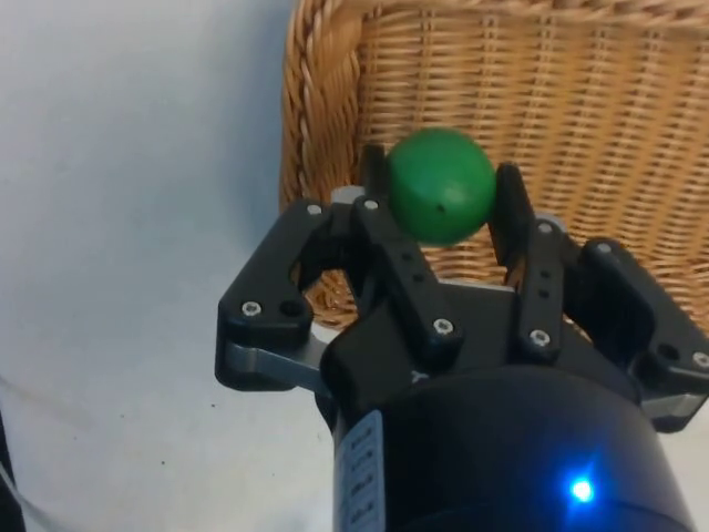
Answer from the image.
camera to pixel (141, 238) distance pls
It's about 40.2 centimeters away.
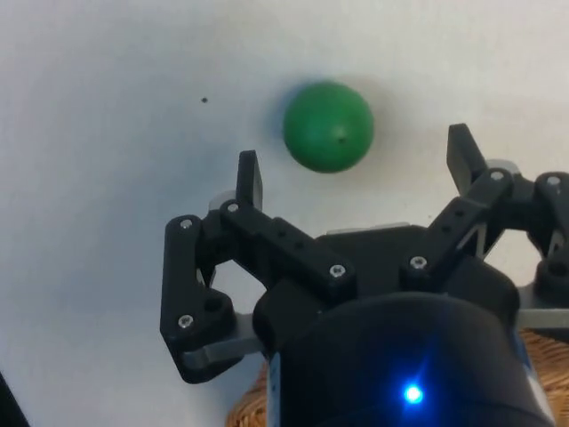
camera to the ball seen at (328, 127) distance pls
It's about 24.1 centimeters away.
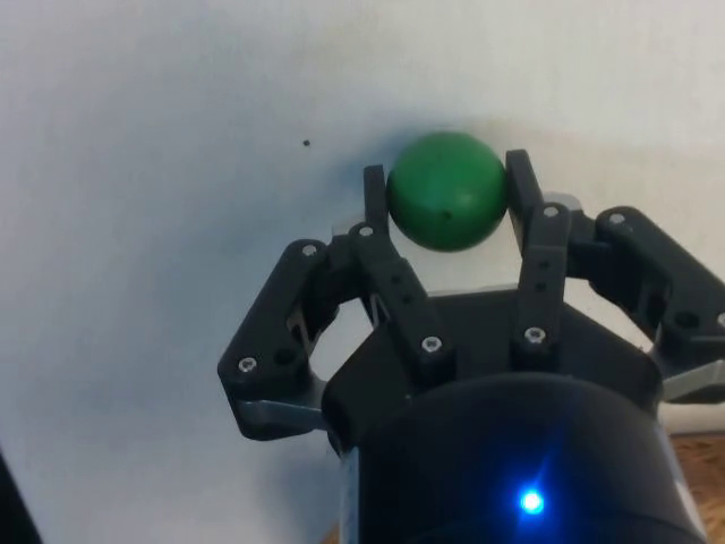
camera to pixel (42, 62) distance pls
It's about 25.3 centimeters away.
